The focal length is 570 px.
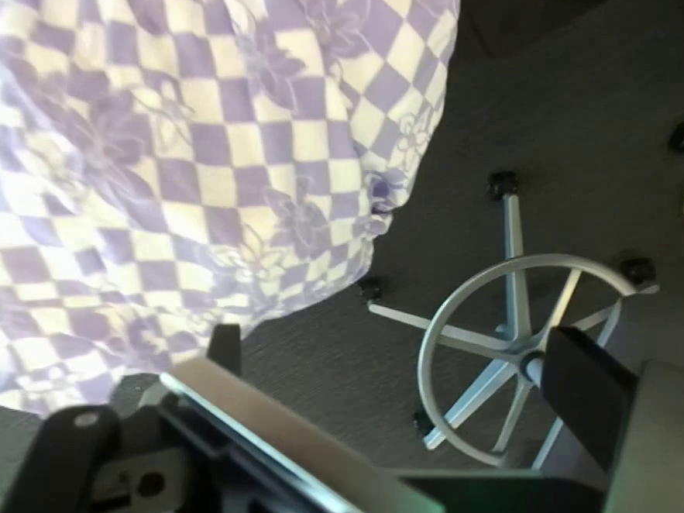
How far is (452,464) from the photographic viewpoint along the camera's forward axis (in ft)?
5.382

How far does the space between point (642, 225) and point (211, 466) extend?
158.8cm

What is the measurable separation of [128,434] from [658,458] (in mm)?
91

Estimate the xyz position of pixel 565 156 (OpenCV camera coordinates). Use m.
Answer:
(0.530, -0.238, 1.427)

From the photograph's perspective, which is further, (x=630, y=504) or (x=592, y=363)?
(x=592, y=363)

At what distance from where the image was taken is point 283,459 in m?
0.086

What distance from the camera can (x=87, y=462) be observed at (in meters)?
0.088

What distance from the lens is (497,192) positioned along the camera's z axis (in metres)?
1.400

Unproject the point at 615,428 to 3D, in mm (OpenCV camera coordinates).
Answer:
(61, 39, 135)

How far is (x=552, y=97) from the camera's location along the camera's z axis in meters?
1.388

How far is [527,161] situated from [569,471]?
0.823m

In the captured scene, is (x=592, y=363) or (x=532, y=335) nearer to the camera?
(x=592, y=363)

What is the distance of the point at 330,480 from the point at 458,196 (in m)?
1.395

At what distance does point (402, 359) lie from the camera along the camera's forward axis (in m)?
1.542

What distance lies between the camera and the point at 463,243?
4.823 ft

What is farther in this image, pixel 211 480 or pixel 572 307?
pixel 572 307

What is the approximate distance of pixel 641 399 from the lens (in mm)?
115
